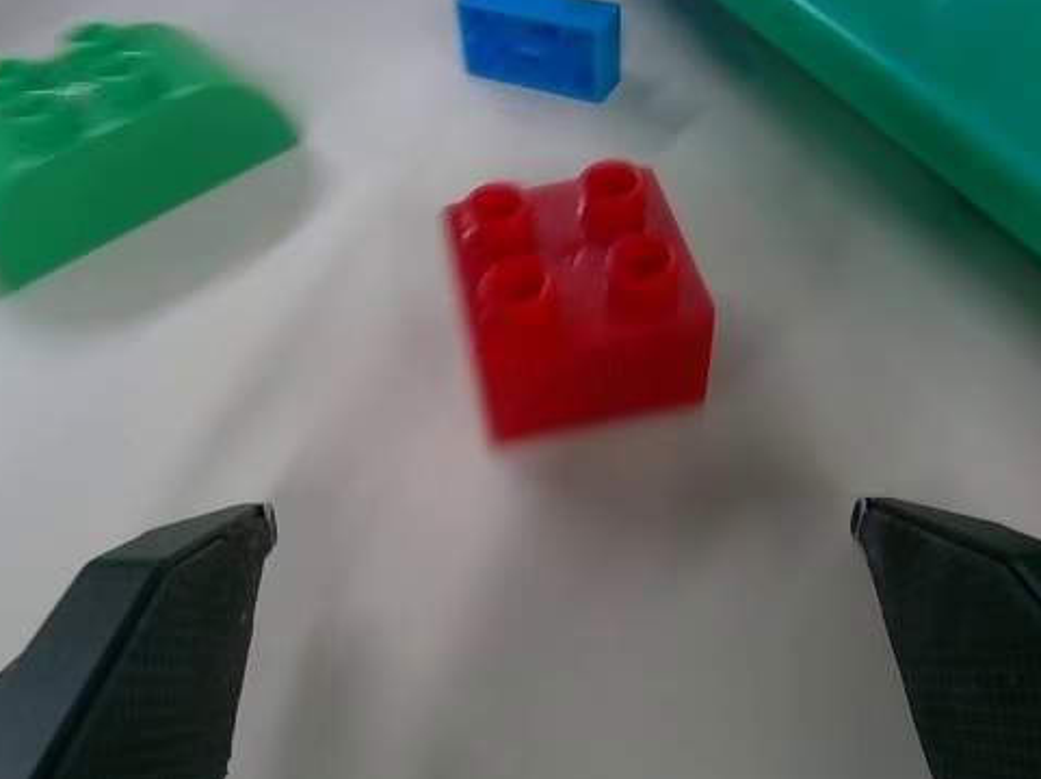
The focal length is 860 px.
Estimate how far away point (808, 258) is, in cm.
13.4
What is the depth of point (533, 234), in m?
0.117
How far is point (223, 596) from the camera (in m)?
0.085
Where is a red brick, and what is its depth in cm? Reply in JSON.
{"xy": [583, 299], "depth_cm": 11.1}
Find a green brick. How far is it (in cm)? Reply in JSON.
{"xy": [104, 143], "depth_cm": 14.7}
